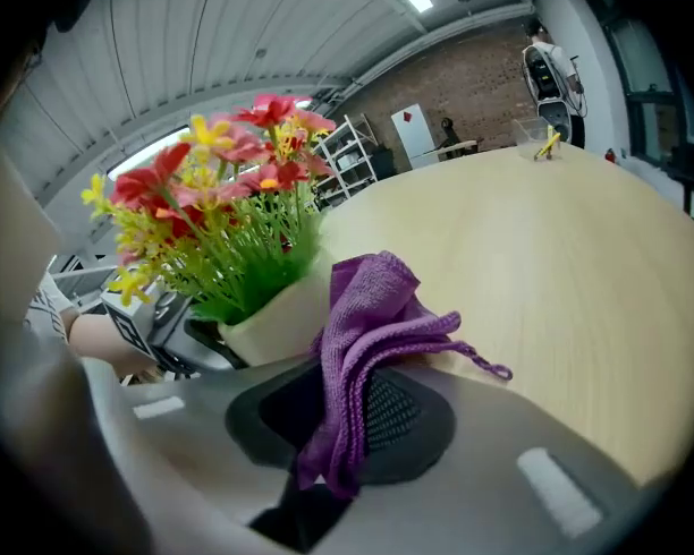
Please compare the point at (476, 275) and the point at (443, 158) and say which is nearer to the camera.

The point at (476, 275).

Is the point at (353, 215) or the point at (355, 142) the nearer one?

The point at (353, 215).

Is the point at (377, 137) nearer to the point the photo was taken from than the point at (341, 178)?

Yes.

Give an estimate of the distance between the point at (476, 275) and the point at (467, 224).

0.4 feet.

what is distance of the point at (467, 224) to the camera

0.7 feet.

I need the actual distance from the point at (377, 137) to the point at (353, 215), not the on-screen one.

13.5 feet.

